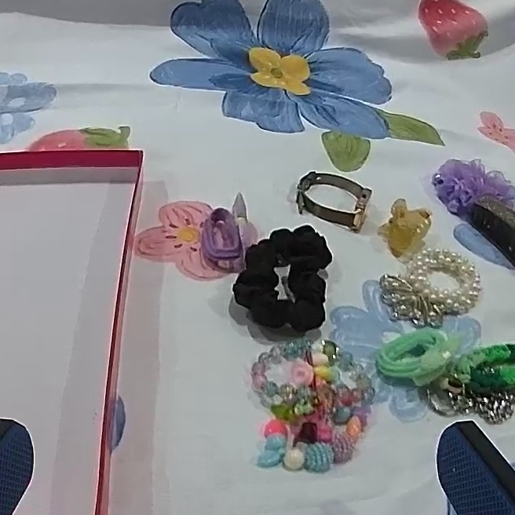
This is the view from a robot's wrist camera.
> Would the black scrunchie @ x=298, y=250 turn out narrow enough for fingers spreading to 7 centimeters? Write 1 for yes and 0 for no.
1
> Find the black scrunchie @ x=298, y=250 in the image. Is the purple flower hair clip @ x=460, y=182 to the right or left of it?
right
